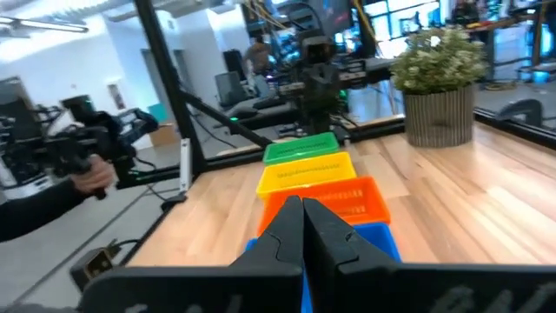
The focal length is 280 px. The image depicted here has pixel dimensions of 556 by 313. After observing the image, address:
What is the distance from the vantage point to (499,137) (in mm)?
553

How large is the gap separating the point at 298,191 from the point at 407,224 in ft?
0.52

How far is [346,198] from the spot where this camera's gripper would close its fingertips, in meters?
0.34

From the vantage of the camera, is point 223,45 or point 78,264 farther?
point 223,45

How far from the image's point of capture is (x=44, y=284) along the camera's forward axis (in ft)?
6.36

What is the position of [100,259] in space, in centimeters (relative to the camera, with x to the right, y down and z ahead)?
(-25.8, 14.5, 40.4)

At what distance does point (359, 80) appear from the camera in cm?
57.2

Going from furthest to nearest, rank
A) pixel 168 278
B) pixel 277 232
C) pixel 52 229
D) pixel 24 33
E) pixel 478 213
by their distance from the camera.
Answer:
pixel 24 33 → pixel 52 229 → pixel 478 213 → pixel 277 232 → pixel 168 278

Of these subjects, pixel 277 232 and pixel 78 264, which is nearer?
pixel 277 232

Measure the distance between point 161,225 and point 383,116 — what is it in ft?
2.05

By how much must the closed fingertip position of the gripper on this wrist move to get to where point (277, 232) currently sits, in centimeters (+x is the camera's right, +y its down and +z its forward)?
(-1.1, 0.1, -3.5)

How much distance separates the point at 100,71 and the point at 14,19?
1.13m

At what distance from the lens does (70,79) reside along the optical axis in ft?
14.50

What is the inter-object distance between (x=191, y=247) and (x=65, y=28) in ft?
17.58

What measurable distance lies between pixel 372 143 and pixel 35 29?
17.805 ft

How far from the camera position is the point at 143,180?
826 millimetres

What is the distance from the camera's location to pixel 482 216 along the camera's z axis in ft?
1.18

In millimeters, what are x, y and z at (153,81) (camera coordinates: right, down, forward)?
(-2284, -1415, 5120)

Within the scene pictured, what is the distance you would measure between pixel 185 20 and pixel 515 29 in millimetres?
4483

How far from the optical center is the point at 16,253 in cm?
253.1

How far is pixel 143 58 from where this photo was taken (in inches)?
197.36

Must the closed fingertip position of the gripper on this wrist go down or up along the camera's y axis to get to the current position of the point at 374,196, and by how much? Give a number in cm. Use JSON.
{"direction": "down", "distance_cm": 2.9}

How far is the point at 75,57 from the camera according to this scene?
14.358 ft

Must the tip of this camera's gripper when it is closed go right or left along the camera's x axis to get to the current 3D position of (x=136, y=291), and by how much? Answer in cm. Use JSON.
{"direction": "left", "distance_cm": 2.8}

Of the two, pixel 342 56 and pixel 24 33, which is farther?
pixel 24 33

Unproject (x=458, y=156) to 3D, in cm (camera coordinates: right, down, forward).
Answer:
(33.5, -0.6, 52.3)

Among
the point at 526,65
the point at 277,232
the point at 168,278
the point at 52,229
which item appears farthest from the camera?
the point at 526,65
